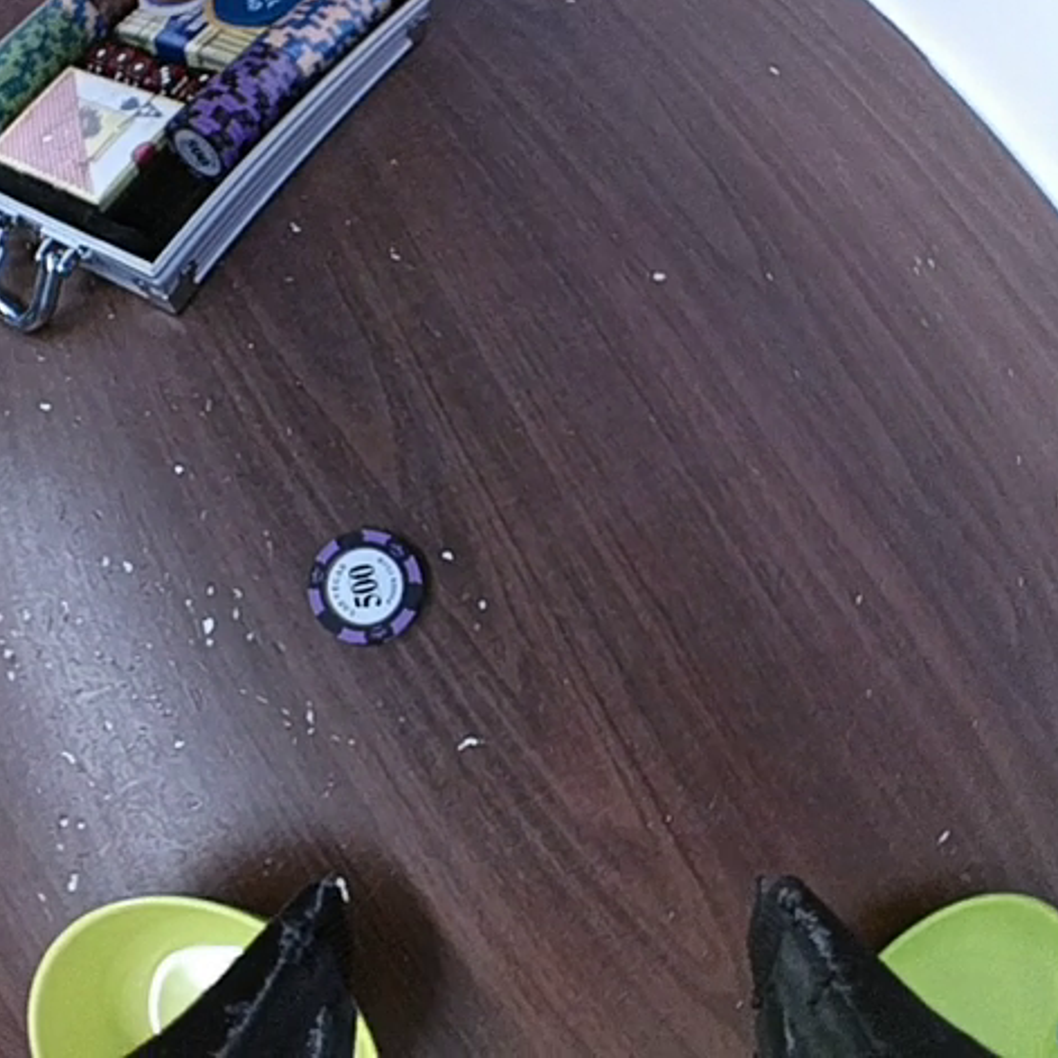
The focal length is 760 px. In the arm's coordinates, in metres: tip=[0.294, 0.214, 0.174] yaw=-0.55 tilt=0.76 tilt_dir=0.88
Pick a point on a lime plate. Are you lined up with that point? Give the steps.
Lime plate: at (996, 962)
Where the gripper would land if it went straight down: (491, 830)
Offset right in the image ~ 0.208 m
Offset up in the image ~ -0.079 m
Image right, in the arm's axes = (cos(yaw), sin(yaw)) = (cos(-0.55), sin(-0.55)) = (0.853, -0.523)
Image up, in the arm's axes = (-sin(yaw), cos(yaw)) = (0.523, 0.853)
Move = offset right * image right + offset up * image up = 0.208 * (0.853, -0.523) + (-0.079) * (0.523, 0.853) = (0.136, -0.176) m
New position = tip + move = (0.294, 0.214) + (0.136, -0.176) = (0.430, 0.038) m
Distance to move = sqrt(0.136**2 + (-0.176)**2) = 0.222 m
Lined up (within 0.02 m)? 0.222 >= 0.02, so no
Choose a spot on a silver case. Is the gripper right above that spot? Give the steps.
Silver case: at (162, 281)
Where the gripper would land if it went straight down: (491, 830)
Offset right in the image ~ -0.133 m
Offset up in the image ~ 0.195 m
Image right, in the arm's axes = (cos(yaw), sin(yaw)) = (cos(-0.55), sin(-0.55)) = (0.853, -0.523)
Image up, in the arm's axes = (-sin(yaw), cos(yaw)) = (0.523, 0.853)
Move = offset right * image right + offset up * image up = -0.133 * (0.853, -0.523) + 0.195 * (0.523, 0.853) = (-0.011, 0.236) m
New position = tip + move = (0.294, 0.214) + (-0.011, 0.236) = (0.283, 0.450) m
Distance to move = sqrt((-0.011)**2 + 0.236**2) = 0.236 m
Lined up (within 0.02 m)? 0.236 >= 0.02, so no
